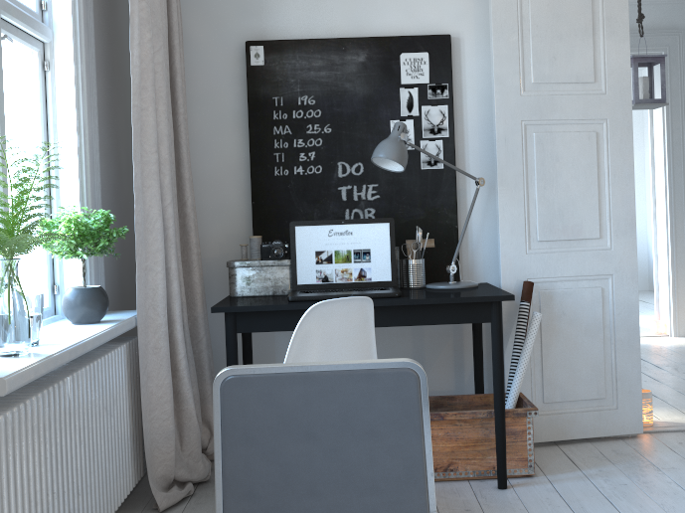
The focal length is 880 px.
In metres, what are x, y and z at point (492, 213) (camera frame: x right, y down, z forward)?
(0.71, -0.20, 4.13)

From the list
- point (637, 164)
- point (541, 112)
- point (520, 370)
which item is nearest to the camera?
point (520, 370)

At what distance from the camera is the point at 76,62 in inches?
127

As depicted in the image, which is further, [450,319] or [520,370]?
[520,370]

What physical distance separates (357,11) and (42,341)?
7.33 ft

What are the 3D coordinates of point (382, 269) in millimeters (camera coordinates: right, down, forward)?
(170, 56, 3754)

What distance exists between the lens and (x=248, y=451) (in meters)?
1.79

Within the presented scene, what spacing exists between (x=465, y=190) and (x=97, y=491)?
214 cm

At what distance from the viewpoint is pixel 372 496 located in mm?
1817

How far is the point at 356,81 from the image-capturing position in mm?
4044

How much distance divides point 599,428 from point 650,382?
1.50 m

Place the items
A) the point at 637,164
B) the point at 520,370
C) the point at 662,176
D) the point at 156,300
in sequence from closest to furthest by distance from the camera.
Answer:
the point at 156,300 < the point at 520,370 < the point at 662,176 < the point at 637,164

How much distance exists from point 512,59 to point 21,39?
2088 mm

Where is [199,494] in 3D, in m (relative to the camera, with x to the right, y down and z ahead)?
(-0.57, 0.95, 3.56)

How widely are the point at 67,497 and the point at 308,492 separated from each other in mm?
1037

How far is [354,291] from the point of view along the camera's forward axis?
11.6ft

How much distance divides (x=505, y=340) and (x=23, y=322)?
89.9 inches

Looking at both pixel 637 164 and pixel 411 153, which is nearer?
pixel 411 153

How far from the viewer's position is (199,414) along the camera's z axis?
12.2ft

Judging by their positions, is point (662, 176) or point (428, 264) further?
point (662, 176)

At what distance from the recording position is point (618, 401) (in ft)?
13.4

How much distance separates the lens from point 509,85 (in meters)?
3.93

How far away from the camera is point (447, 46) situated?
4.04 metres
